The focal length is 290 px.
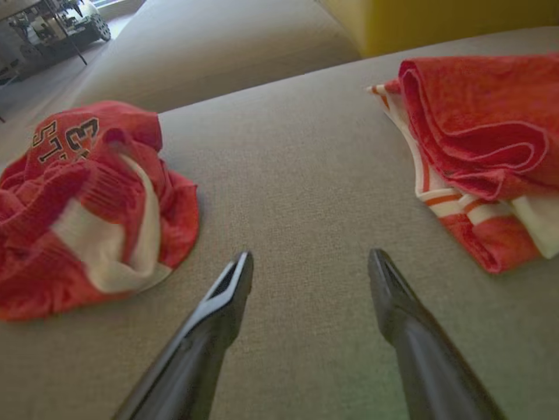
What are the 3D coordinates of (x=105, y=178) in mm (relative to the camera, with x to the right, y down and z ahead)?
(-93, -17, 164)

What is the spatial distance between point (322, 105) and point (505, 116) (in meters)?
0.142

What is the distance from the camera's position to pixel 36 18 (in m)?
2.342

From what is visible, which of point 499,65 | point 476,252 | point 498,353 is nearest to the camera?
point 498,353

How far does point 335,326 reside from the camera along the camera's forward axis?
124 mm

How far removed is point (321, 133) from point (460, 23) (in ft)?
1.268

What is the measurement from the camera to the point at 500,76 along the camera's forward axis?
0.554 ft

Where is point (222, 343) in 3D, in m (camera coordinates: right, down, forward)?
(-0.016, 0.037, 0.078)

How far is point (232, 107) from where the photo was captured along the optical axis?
29.8cm

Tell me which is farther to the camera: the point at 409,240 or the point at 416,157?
the point at 416,157

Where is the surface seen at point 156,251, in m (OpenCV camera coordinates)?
(-0.068, 0.023, 0.163)

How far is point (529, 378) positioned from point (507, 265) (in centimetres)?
4.6

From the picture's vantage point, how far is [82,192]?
0.518ft

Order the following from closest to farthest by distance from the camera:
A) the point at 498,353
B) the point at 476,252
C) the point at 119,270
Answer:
1. the point at 498,353
2. the point at 476,252
3. the point at 119,270

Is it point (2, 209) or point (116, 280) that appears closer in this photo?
point (116, 280)

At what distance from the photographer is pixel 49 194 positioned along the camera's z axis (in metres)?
0.162

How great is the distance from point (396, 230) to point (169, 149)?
0.205m

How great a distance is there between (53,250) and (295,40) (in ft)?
1.680

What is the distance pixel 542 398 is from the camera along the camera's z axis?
0.294 feet

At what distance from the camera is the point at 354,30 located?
21.47 inches

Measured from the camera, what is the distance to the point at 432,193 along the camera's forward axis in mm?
149

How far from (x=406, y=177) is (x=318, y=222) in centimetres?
6.3

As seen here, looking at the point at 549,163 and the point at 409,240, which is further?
the point at 409,240
